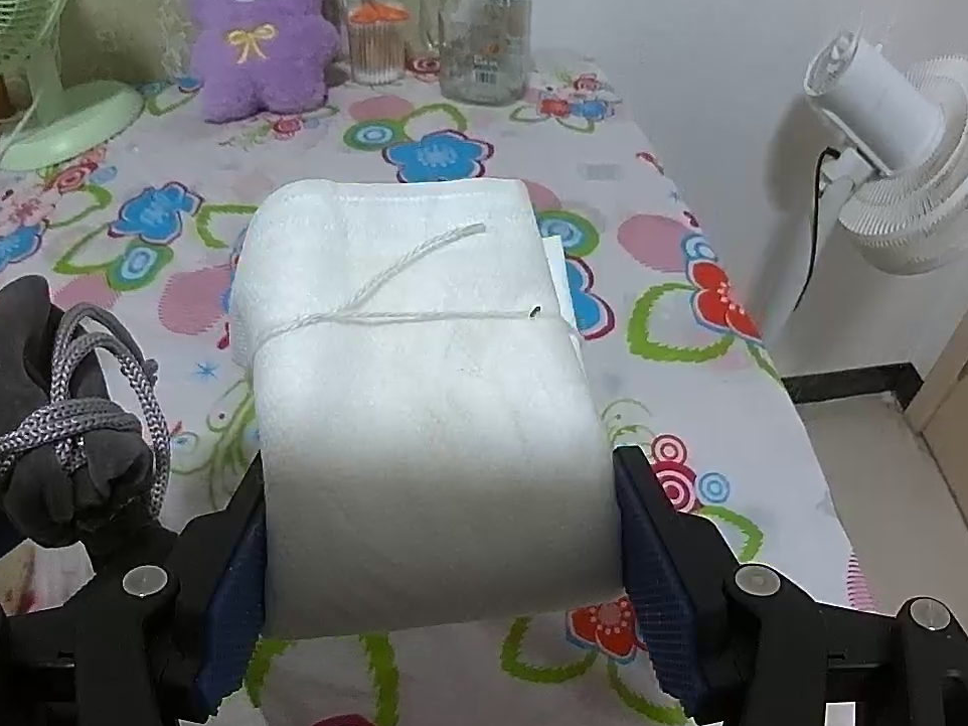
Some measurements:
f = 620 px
**Hey, quick one: which is bigger in the real world, the small white cloth at (436, 458) or the purple plush toy?
[A] the small white cloth [B] the purple plush toy**
[B]

**Across the image, toward the white fan, which way does the purple plush toy need to go? Left or right?
[A] left [B] right**
[B]

**What displacement of the small white cloth at (436, 458), in camera-frame left/right, up/down and forward/back, would make it coincide with the purple plush toy at (263, 49)?
[A] 16.4 cm to the right; 24.9 cm up; 39.8 cm forward [B] 16.4 cm to the left; 24.9 cm up; 39.8 cm forward [C] 16.4 cm to the right; 24.9 cm down; 39.8 cm forward [D] 16.4 cm to the left; 24.9 cm down; 39.8 cm forward**
[B]

**Does the small white cloth at (436, 458) have to move farther from or closer to the camera to get to the white fan?
[A] farther [B] closer**
[A]

**is the small white cloth at (436, 458) down or up from the white fan in the photo? pick one
[A] down [B] up**
[A]

